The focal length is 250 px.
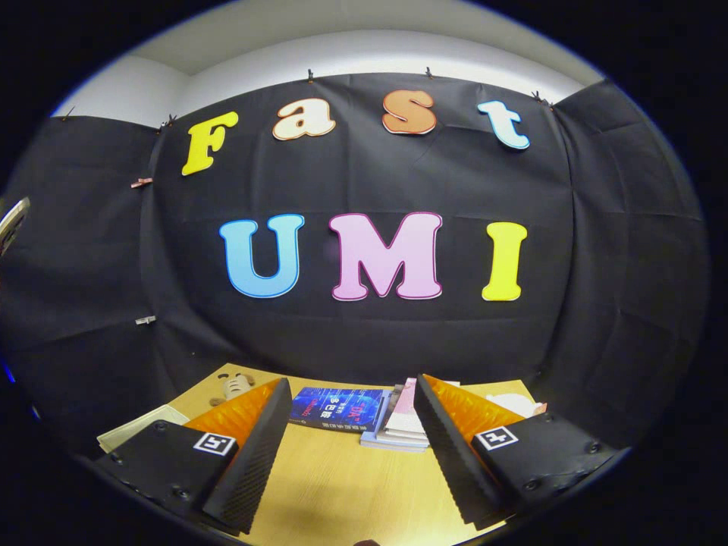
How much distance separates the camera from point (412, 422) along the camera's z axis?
45.2cm

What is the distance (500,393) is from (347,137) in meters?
1.10

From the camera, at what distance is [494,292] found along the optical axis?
29.71 inches

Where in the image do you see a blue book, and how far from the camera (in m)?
(337, 409), 0.561 m

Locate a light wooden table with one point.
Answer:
(332,484)

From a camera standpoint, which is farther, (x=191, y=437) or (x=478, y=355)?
(x=478, y=355)

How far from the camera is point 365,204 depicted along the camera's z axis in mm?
774

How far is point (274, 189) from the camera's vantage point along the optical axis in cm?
81.0

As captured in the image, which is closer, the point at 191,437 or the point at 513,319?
the point at 191,437

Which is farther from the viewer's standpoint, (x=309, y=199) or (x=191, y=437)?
(x=309, y=199)

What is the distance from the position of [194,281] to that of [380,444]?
1009 millimetres

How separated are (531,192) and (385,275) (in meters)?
0.63

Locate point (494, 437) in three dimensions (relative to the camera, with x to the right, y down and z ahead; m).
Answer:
(0.049, 0.068, 0.062)

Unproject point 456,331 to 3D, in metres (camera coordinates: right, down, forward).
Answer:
(0.312, 0.221, 0.779)

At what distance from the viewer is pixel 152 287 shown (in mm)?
903

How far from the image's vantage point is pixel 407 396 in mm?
562

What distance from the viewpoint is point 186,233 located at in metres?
0.90

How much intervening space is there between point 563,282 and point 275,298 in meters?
1.07

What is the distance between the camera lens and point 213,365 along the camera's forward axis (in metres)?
0.95
